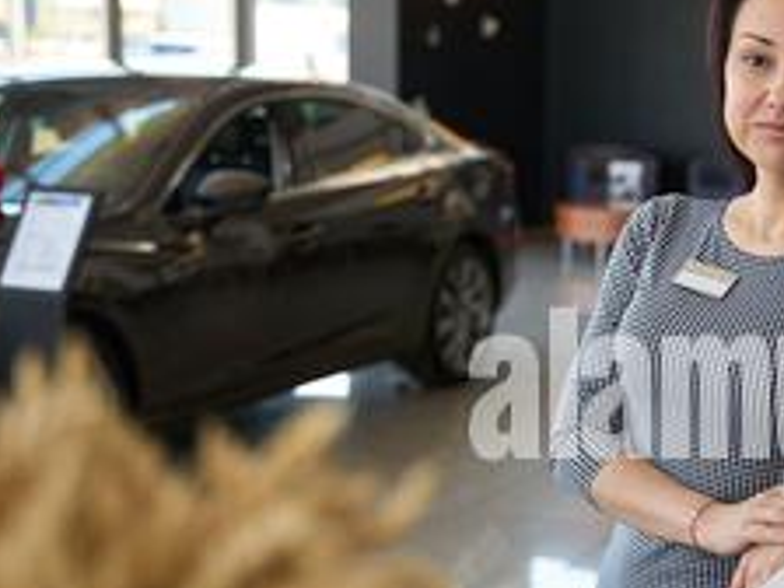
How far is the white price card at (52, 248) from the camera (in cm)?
464.8
